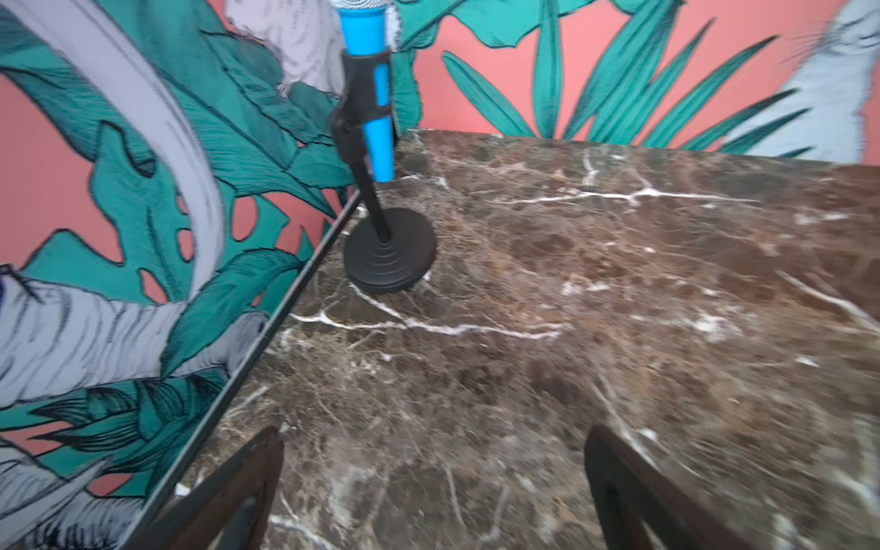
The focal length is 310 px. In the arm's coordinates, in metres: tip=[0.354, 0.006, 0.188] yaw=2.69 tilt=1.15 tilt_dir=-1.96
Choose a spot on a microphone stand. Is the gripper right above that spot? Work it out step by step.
Microphone stand: at (390, 250)
Where the gripper would land: (460, 497)
Offset right in the image ≈ -0.063 m
Offset up in the image ≈ 0.214 m
Image right, in the arm's axes = (cos(yaw), sin(yaw)) = (cos(2.69), sin(2.69)) = (-0.900, 0.436)
Image up, in the arm's axes = (-sin(yaw), cos(yaw)) = (-0.436, -0.900)
Move = offset right × image right + offset up × image up = -0.063 × (-0.900, 0.436) + 0.214 × (-0.436, -0.900) = (-0.037, -0.220) m
New position = tip + move = (0.354, 0.006) + (-0.037, -0.220) = (0.317, -0.214) m
Length of the move = √((-0.037)² + (-0.220)²) = 0.223 m
Lined up (within 0.02 m)? 0.223 ≥ 0.02, so no
